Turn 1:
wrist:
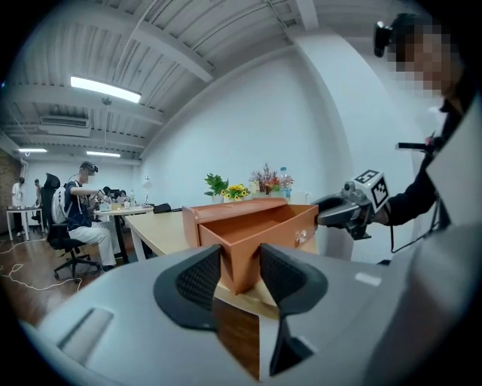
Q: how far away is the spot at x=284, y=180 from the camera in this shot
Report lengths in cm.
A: 57
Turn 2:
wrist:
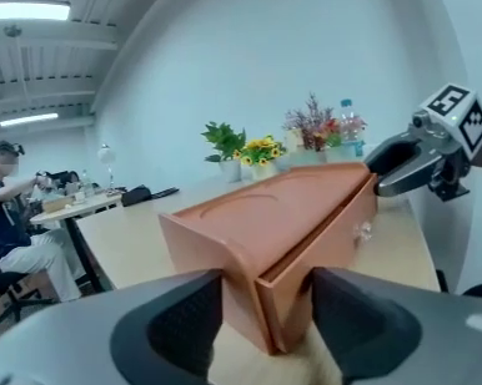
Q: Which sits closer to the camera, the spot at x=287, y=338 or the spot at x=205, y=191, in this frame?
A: spot at x=287, y=338
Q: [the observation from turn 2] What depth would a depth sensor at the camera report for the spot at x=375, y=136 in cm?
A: 78
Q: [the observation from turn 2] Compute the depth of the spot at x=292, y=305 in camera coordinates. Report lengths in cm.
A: 10
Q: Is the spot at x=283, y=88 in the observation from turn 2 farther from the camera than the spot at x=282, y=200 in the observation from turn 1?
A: Yes.
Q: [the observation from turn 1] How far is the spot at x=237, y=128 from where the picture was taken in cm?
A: 132
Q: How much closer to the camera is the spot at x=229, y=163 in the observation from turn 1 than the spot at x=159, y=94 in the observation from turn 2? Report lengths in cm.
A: 47
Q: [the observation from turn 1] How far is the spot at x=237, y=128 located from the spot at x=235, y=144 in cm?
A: 21
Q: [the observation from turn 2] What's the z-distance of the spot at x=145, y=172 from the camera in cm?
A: 260
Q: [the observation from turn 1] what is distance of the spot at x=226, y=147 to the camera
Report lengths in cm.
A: 142
